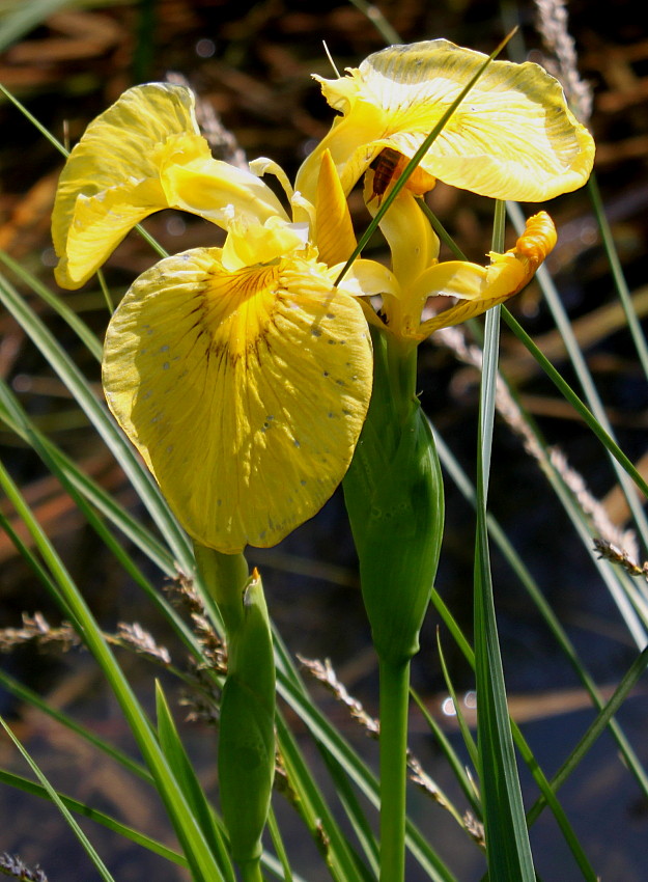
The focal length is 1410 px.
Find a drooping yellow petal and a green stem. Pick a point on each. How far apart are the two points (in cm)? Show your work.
Drooping yellow petal: pixel (241, 390), depth ~ 23.5 cm
Green stem: pixel (393, 769), depth ~ 26.4 cm
Gap in the image plane ~ 7.5 cm
Depth gap = 26.4 - 23.5 = 2.9 cm
Total distance = sqrt(gap in the image plane**2 + depth gap**2) = sqrt(7.5**2 + 2.9**2) = 8.0 cm
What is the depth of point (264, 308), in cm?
24.2
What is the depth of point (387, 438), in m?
0.26
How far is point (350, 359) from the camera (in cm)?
23.0
